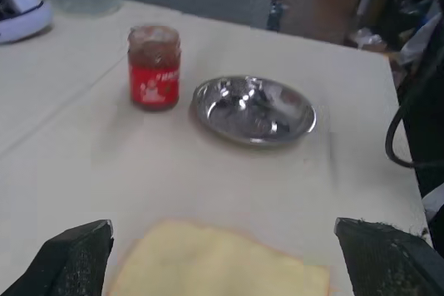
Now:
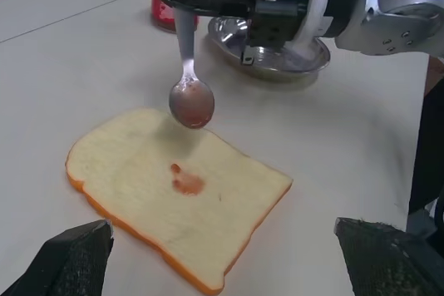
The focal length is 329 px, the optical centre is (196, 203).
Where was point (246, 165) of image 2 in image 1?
[281, 267]
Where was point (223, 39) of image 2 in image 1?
[208, 110]
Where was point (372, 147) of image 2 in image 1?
[382, 201]
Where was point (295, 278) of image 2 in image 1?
out of view
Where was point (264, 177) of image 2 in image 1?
[303, 276]
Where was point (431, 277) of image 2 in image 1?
on the gripper
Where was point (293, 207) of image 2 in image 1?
out of view
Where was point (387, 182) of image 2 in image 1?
hidden
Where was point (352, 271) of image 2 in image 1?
on the gripper
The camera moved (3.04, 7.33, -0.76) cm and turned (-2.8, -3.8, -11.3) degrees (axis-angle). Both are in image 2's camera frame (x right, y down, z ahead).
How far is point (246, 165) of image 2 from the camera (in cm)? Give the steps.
In image 1: (281, 267)
Lens distortion: small
With the camera's turn undone = (281, 267) rotated by (2.8, 3.8, 11.3) degrees = (291, 269)
Parallax in y = 269 - 165 = 104 px
Pixels from centre = 269 - 203 = 66 px
Depth = (focal length · move down - pixels from centre · move ahead) / parallax = (329 · 7.33 - 66 · (-0.76)) / 104 = (2411.57 - (-50.16)) / 104 = 2461.73 / 104 = 23.7 cm
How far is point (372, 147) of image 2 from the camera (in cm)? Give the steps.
In image 1: (382, 201)
Lens distortion: small
With the camera's turn undone = (382, 201) rotated by (2.8, 3.8, 11.3) degrees = (410, 225)
Parallax in y = 225 - 147 = 78 px
Pixels from centre = 225 - 203 = 22 px
Depth = (focal length · move down - pixels from centre · move ahead) / parallax = (329 · 7.33 - 22 · (-0.76)) / 78 = (2411.57 - (-16.72)) / 78 = 2428.29 / 78 = 31.1 cm
